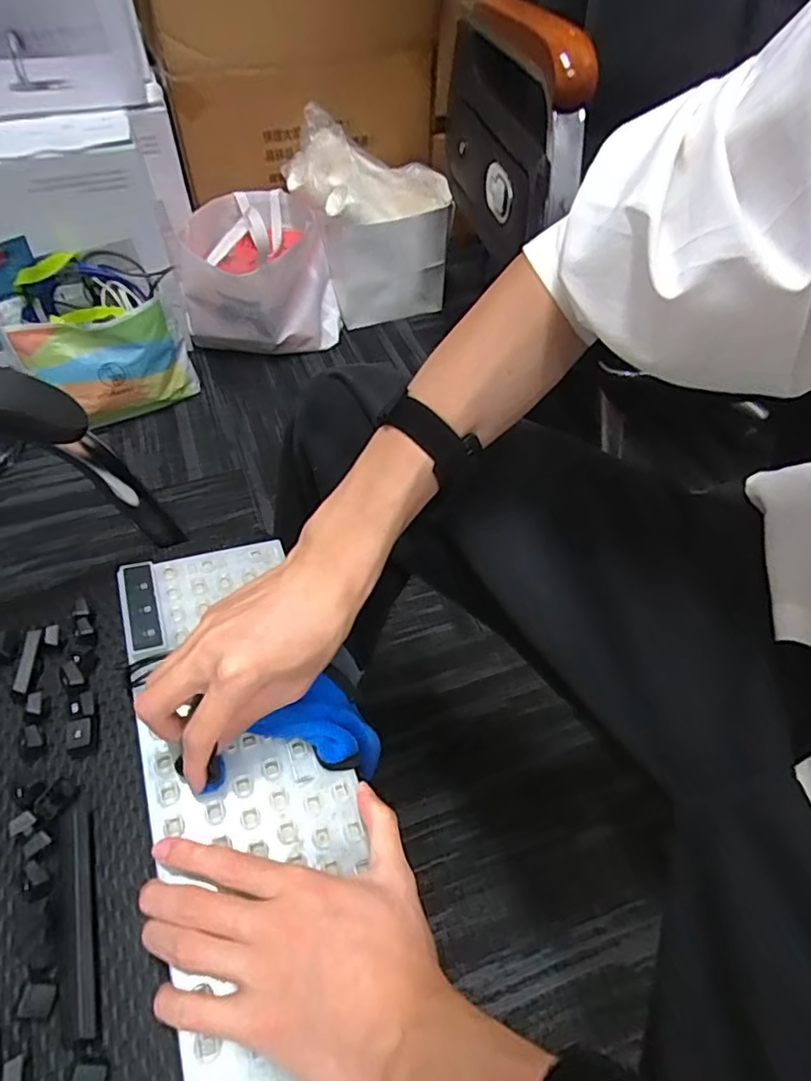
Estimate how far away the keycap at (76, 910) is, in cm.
33.8
